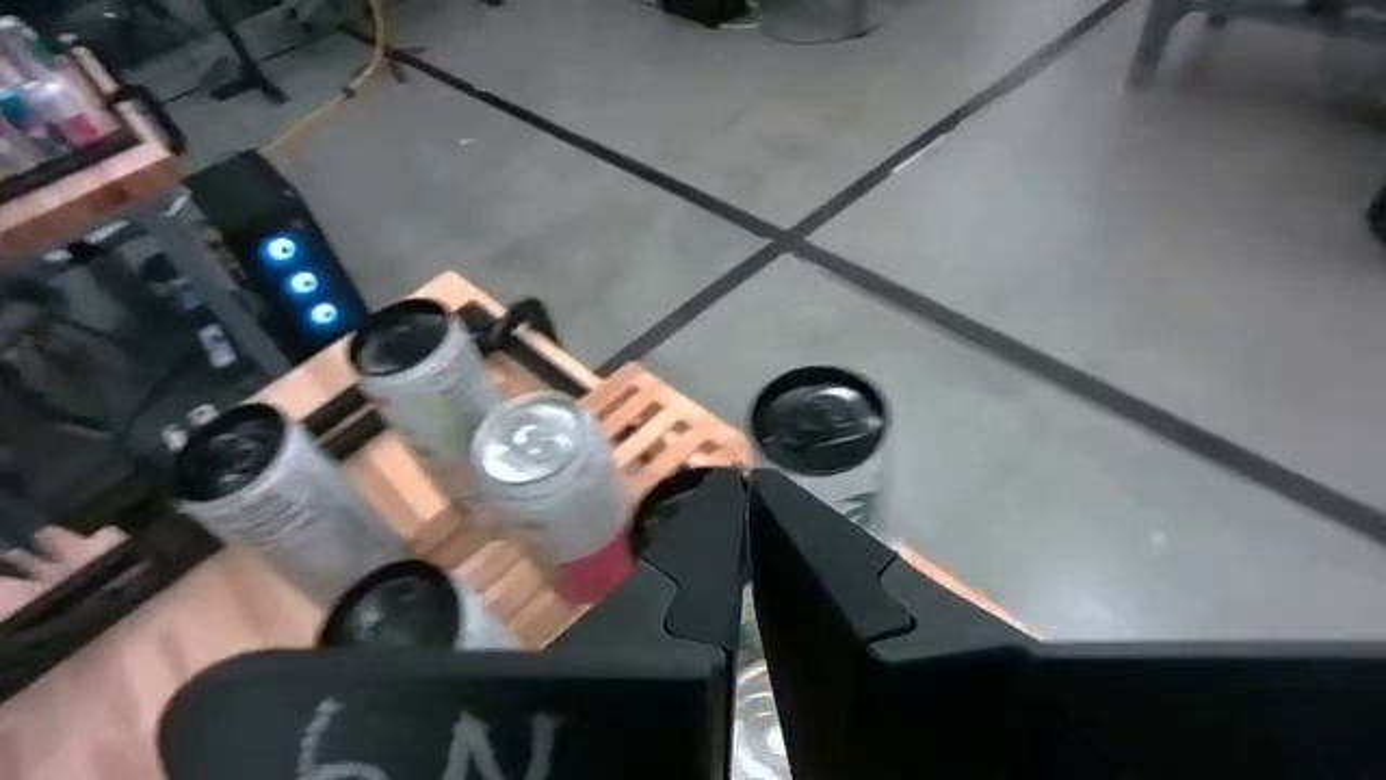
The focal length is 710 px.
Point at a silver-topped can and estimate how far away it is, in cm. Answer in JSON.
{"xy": [542, 451], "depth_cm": 32.5}
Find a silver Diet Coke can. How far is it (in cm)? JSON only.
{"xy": [267, 495], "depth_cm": 30.1}
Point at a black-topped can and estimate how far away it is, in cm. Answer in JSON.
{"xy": [819, 414], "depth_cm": 27.3}
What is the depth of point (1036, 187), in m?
2.19
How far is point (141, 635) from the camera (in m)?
0.63
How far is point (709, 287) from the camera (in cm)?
211.7
